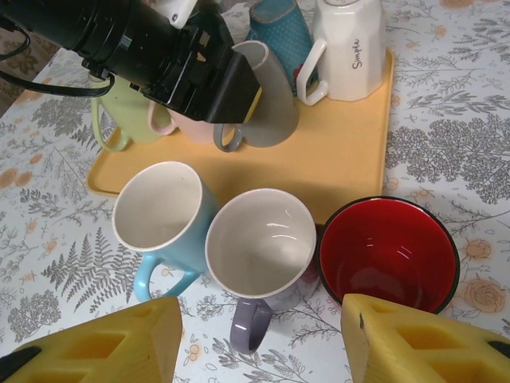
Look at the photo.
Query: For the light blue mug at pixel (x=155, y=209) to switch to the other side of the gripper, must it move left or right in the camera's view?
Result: right
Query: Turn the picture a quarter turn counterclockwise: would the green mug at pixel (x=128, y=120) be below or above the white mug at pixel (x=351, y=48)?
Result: below
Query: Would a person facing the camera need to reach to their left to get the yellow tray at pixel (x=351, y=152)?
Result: yes
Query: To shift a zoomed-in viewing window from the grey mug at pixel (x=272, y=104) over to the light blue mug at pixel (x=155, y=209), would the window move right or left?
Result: left
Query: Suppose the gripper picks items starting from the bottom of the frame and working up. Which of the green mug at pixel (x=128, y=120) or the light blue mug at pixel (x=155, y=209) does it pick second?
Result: the green mug
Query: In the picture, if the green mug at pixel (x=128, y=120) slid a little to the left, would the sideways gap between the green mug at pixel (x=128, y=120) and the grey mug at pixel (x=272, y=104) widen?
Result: yes
